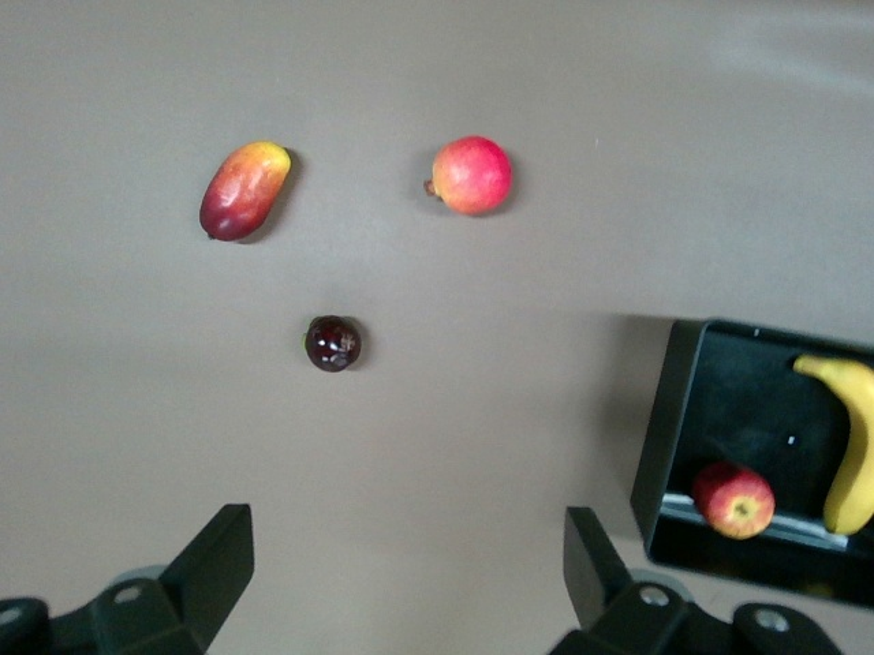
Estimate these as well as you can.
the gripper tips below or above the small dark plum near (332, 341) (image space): Below.
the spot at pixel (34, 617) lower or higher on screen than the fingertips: Lower.
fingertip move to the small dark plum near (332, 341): 11 cm to the left, then 2 cm up, then 40 cm forward.
